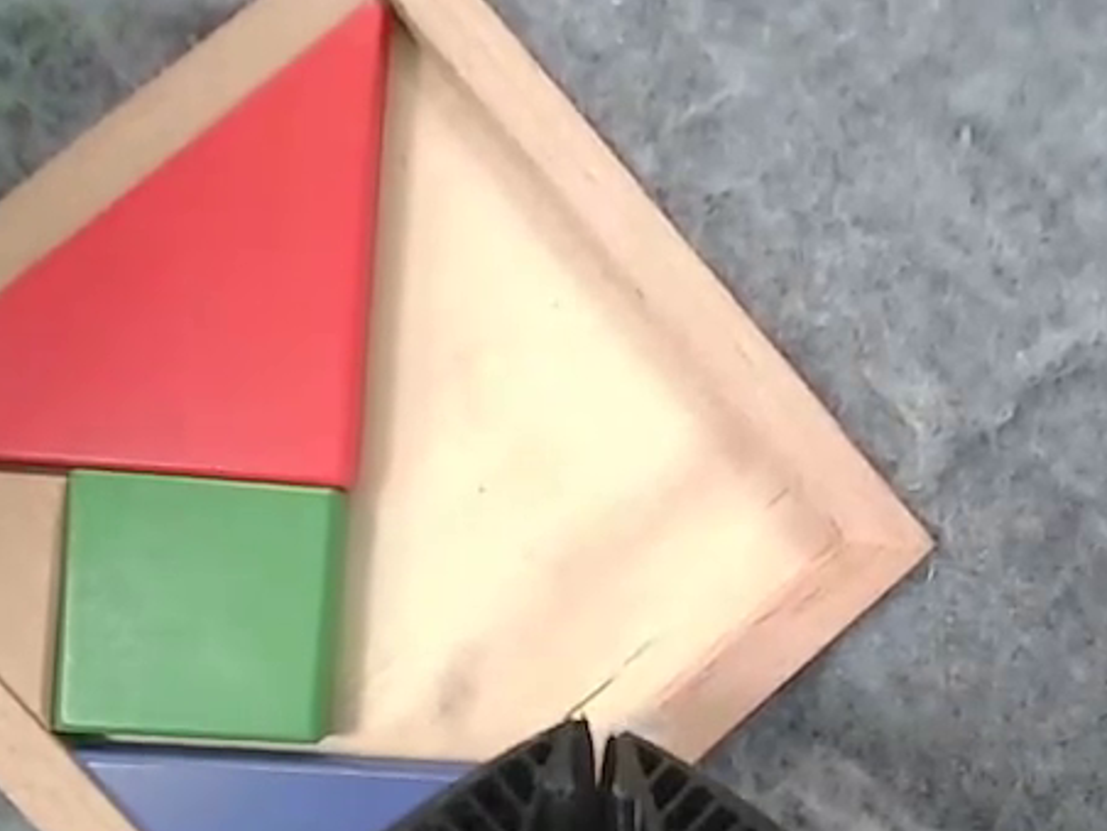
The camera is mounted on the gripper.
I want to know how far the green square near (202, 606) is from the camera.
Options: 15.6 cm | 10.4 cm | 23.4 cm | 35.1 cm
15.6 cm
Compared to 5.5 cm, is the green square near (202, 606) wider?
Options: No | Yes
No
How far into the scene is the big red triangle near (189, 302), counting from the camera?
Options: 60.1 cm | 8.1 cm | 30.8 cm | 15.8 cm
15.8 cm
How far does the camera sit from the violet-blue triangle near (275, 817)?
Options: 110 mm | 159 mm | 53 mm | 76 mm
159 mm
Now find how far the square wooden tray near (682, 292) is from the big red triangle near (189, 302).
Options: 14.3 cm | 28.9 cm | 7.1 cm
7.1 cm
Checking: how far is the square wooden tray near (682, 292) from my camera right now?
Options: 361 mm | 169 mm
169 mm
